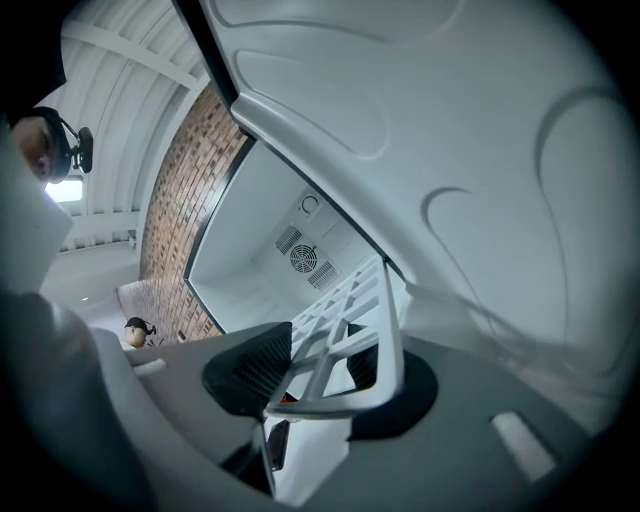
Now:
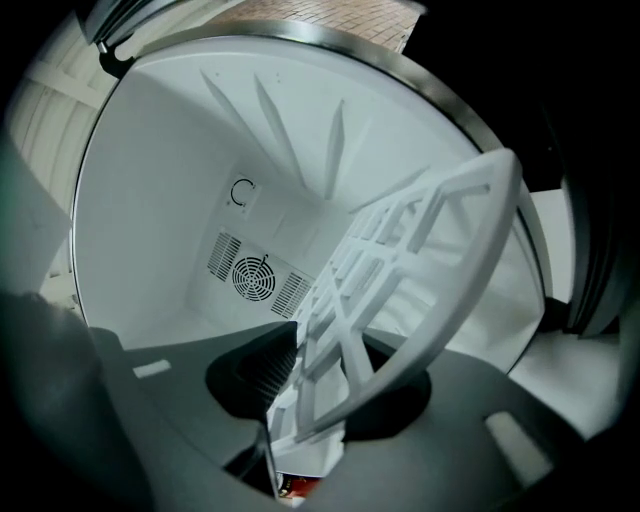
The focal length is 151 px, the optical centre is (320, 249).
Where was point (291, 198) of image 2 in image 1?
[339, 217]
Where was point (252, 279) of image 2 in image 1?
[303, 258]
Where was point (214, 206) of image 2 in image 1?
[289, 208]
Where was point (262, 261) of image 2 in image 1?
[312, 249]
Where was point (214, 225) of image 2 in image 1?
[287, 219]
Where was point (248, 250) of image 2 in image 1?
[305, 240]
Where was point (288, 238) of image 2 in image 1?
[331, 240]
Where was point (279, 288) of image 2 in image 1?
[317, 268]
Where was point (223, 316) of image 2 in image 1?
[275, 276]
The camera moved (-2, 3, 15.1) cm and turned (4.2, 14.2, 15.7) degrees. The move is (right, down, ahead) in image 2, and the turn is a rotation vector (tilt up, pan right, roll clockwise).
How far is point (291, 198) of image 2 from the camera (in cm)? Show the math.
Match in image 1: (339, 217)
Lens distortion: small
Without the rotation = (339, 217) rotated by (-4.2, -14.2, -15.7) degrees = (294, 229)
Shift in y = 229 − 198 = 31 px
Pixels from centre = 229 − 249 = -20 px
Depth = (focal length × move down − pixels from centre × move ahead) ÷ shift = (151 × 3 − (-20) × 15.1) ÷ 31 = (453 − (-302)) ÷ 31 = 755 ÷ 31 = 24.4 cm
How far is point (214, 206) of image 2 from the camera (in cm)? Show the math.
Match in image 1: (289, 208)
Lens distortion: too large to triangulate
Depth by eye ≈ 23.6 cm
